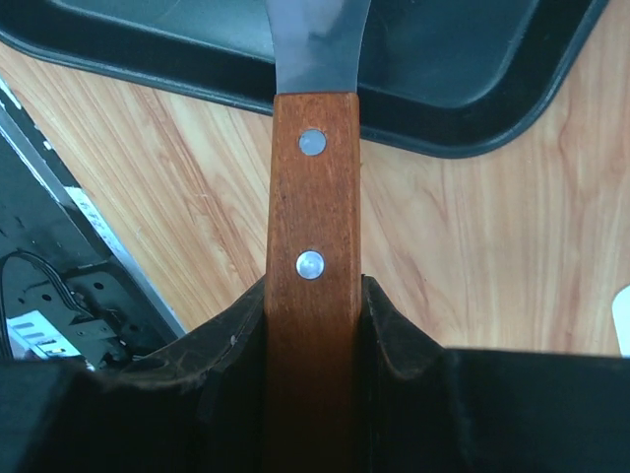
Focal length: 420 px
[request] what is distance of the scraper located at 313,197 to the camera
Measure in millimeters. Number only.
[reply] 109
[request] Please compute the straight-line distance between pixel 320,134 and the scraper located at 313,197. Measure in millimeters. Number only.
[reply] 18
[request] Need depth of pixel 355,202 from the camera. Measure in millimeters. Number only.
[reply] 109
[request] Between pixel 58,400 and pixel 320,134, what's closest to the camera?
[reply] pixel 58,400
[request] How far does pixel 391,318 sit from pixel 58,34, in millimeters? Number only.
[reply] 180
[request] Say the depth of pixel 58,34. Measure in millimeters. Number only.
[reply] 177
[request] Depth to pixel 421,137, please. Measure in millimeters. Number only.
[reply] 182
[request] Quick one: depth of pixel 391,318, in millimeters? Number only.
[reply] 99
